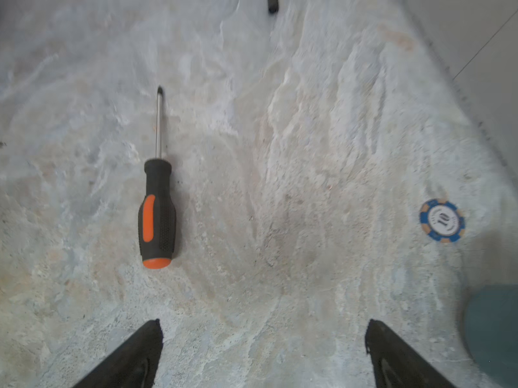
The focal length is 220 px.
The distance from the fingertips to the poker chip is 20.5 centimeters.
The distance from the fingertips to the screwdriver is 14.0 centimeters.
